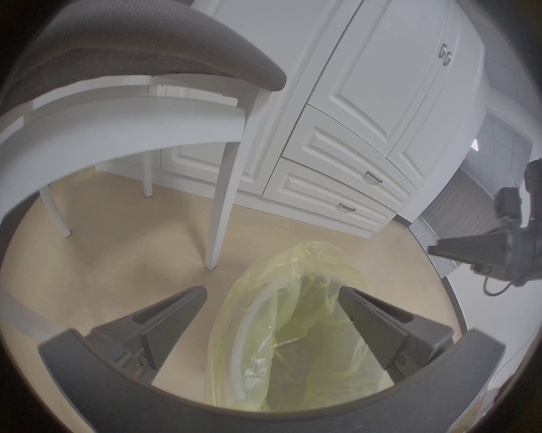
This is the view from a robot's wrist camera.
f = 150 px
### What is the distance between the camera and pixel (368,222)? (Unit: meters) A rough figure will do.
0.75

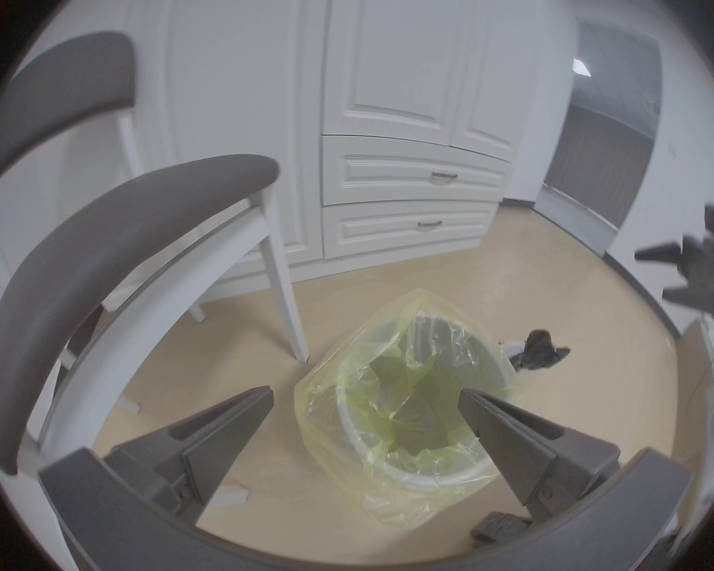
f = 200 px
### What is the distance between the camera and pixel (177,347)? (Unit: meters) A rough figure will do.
0.47

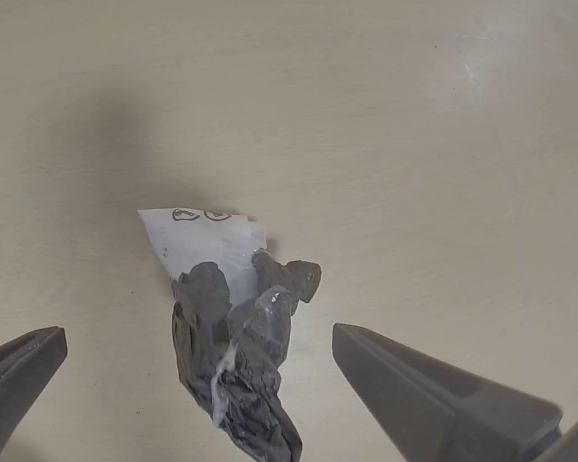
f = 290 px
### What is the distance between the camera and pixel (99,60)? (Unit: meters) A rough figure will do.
0.25

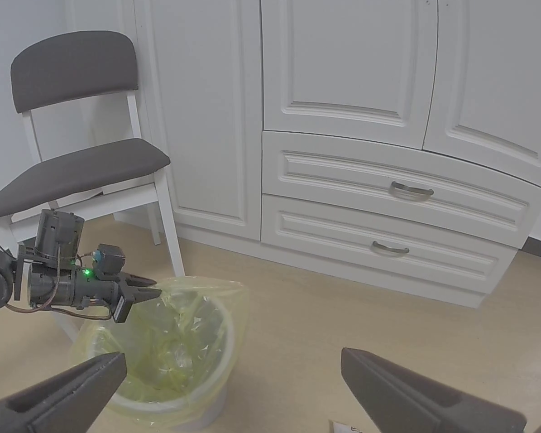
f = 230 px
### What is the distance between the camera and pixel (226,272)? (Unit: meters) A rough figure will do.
0.77

